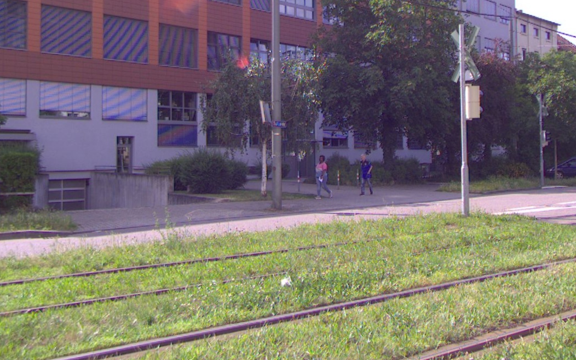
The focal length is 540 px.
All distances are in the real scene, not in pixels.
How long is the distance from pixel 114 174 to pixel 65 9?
1032 cm

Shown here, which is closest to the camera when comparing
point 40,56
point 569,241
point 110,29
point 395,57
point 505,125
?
point 569,241

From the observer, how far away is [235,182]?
26.3 metres

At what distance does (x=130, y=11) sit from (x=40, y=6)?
5.20 metres

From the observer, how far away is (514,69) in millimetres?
34081

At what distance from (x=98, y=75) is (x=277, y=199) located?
19344 mm

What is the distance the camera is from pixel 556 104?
31.2 m

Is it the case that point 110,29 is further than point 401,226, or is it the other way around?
point 110,29

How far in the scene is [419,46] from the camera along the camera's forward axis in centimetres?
2771

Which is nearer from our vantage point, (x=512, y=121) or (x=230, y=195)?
(x=230, y=195)

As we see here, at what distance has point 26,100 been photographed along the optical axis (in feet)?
99.7

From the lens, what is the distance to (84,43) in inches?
1269

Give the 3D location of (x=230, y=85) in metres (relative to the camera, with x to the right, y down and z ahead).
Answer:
(-2.16, -3.43, 20.15)

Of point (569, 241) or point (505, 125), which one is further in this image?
point (505, 125)

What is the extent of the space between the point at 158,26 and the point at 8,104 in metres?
10.4

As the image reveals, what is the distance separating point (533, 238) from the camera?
8.65 m

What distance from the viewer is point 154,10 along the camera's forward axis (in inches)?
1367

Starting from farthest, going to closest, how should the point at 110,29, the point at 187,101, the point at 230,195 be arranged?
the point at 187,101
the point at 110,29
the point at 230,195

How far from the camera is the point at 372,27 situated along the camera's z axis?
1083 inches

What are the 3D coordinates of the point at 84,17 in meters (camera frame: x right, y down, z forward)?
(-12.27, -9.43, 32.15)

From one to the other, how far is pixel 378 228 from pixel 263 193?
35.4ft

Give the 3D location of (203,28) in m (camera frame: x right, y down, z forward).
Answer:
(-5.88, -10.13, 36.91)

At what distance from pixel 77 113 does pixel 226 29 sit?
12.0 m
